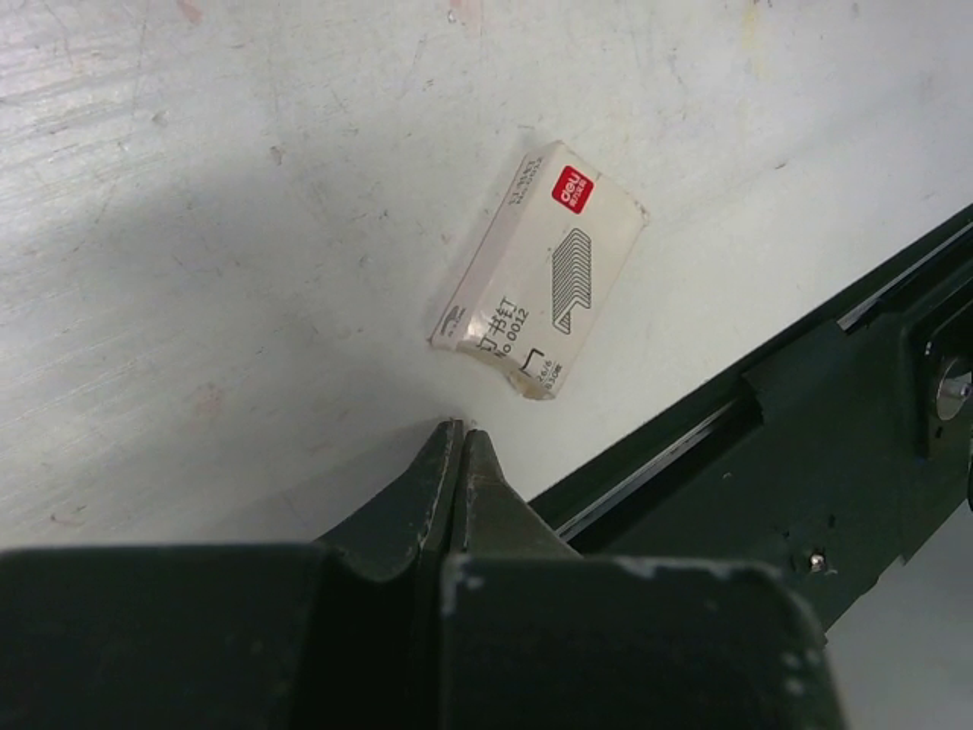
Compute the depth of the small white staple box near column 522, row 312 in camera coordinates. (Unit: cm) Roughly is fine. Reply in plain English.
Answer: The camera sees the small white staple box near column 522, row 312 at a depth of 13 centimetres.
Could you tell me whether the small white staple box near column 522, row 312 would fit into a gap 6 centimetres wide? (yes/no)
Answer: Yes
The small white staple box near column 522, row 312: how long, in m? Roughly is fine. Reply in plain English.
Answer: The true length of the small white staple box near column 522, row 312, not its pixel size, is 0.05 metres.
